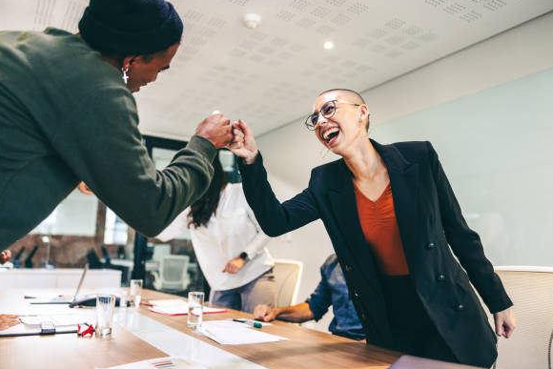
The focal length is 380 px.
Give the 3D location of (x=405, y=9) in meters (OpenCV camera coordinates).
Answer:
(1.00, -1.35, 2.94)

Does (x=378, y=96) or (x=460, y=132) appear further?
(x=378, y=96)

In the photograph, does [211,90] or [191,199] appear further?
[211,90]

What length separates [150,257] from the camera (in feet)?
19.5

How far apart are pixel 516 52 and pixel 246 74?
251 centimetres

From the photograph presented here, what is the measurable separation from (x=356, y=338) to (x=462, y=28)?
8.80 feet

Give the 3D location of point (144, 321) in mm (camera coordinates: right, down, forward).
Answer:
(-494, 513, 1435)

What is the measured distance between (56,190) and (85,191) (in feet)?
2.59

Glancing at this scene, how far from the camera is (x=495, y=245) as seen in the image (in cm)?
319

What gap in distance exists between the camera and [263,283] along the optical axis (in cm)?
251

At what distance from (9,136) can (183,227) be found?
84.2 inches

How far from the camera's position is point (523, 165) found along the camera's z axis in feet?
9.95

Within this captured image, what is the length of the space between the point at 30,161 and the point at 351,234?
3.30 feet

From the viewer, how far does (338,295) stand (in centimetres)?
212

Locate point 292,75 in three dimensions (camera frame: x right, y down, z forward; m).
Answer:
(0.17, -1.17, 4.11)

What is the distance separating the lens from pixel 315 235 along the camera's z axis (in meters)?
5.04

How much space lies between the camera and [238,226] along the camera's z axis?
275 cm

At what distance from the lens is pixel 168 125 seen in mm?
5769

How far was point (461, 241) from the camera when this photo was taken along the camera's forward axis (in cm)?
135

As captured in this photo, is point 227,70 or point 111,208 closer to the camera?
point 111,208

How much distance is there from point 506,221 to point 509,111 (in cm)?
91

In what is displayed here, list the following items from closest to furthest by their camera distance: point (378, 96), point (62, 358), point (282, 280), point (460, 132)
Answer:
1. point (62, 358)
2. point (282, 280)
3. point (460, 132)
4. point (378, 96)

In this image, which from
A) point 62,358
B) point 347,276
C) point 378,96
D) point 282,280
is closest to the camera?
point 62,358
